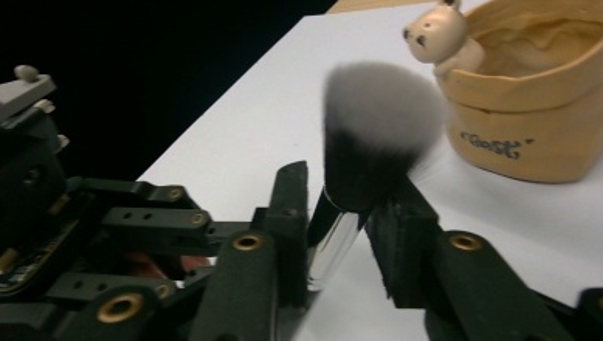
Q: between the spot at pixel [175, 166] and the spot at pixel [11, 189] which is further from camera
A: the spot at pixel [175, 166]
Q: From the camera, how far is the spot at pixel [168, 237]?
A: about 13.5 centimeters
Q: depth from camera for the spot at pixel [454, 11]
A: about 14.7 centimeters
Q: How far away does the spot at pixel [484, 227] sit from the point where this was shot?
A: about 18.0 centimeters
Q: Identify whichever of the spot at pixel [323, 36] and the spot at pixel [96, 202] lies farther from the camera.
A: the spot at pixel [323, 36]
